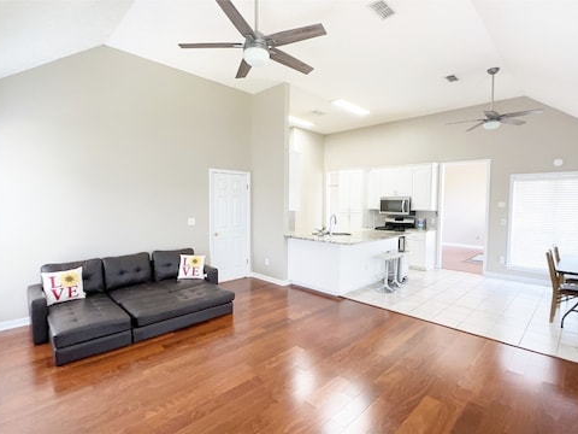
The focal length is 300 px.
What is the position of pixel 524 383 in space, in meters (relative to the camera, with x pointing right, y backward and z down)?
(2.03, -2.60, 1.44)

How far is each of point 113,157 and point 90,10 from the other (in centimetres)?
186

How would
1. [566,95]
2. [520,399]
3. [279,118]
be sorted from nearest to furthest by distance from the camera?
[520,399] → [566,95] → [279,118]

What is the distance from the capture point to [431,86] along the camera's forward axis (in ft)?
16.6

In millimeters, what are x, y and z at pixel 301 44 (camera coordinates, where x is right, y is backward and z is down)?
(164, -3830, -2179)

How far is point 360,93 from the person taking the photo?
5.51 metres

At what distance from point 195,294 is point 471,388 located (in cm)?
308

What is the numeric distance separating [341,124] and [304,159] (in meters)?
1.36

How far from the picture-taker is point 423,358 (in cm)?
301

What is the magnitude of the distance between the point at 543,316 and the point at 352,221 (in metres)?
4.63

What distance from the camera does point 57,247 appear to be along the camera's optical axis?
393cm

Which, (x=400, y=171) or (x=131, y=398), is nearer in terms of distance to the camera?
(x=131, y=398)

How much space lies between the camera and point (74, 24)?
124 inches

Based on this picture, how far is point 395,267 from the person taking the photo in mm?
5537

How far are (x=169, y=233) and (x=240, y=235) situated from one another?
1388mm

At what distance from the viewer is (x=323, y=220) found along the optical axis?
9104 mm

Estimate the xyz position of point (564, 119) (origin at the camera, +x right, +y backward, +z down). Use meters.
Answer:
(4.73, -5.16, -1.66)

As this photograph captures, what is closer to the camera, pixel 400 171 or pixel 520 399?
pixel 520 399

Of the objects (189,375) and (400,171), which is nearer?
(189,375)

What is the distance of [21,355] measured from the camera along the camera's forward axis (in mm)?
3064

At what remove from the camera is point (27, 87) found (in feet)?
12.0

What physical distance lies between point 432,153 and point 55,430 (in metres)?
7.26

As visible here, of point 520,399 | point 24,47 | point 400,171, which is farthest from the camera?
point 400,171
